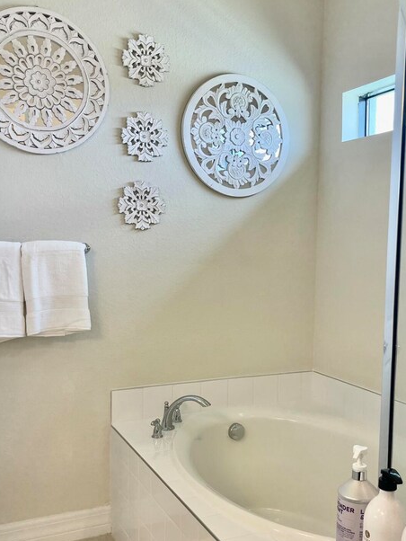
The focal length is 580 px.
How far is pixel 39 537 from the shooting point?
7.88 feet

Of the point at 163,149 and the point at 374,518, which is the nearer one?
the point at 374,518

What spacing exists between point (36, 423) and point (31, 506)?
353mm

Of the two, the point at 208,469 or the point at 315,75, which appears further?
the point at 315,75

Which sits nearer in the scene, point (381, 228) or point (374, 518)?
point (374, 518)

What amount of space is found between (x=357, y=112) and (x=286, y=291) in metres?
0.92

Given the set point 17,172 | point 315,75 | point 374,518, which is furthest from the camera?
point 315,75

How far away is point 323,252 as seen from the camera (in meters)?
2.87

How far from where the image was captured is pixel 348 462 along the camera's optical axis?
2337 millimetres

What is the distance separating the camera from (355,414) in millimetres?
2622

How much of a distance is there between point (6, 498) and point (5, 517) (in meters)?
0.08

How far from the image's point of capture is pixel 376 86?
8.54ft

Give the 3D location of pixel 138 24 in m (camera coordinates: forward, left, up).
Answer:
(2.49, 0.27, 1.03)

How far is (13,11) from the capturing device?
2.27m

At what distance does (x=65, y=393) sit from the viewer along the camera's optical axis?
244cm

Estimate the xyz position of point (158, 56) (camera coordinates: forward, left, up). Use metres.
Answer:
(2.51, 0.19, 0.91)

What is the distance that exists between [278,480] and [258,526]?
37.1 inches

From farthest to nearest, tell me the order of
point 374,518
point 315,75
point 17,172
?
point 315,75 → point 17,172 → point 374,518

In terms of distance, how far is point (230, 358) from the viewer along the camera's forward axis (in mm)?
2749

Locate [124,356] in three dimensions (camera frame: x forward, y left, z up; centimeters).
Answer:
(254, 35, -38)

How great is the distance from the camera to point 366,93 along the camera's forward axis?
8.88 feet

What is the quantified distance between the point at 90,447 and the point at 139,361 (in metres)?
0.42

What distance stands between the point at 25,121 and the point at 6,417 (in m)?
1.18
